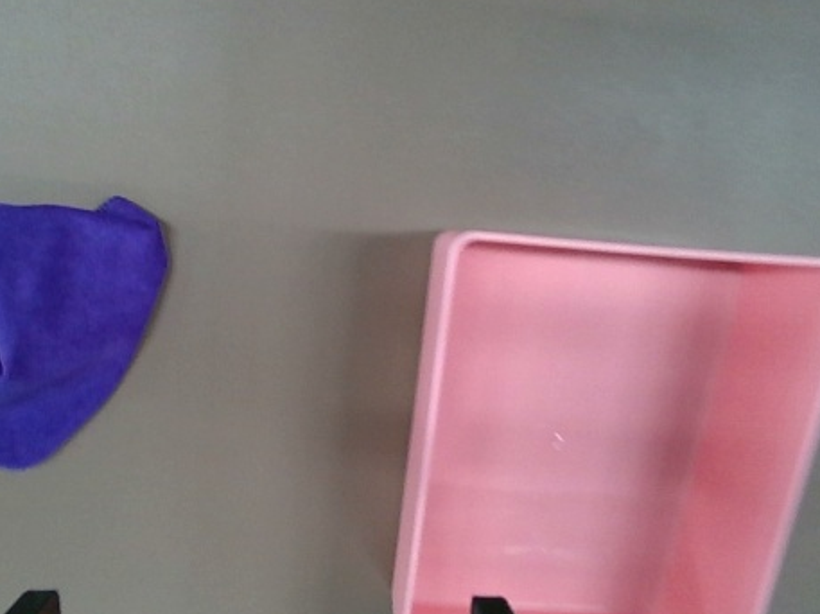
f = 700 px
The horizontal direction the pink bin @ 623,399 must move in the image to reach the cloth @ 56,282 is left.
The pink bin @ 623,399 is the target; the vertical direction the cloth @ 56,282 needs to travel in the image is down.
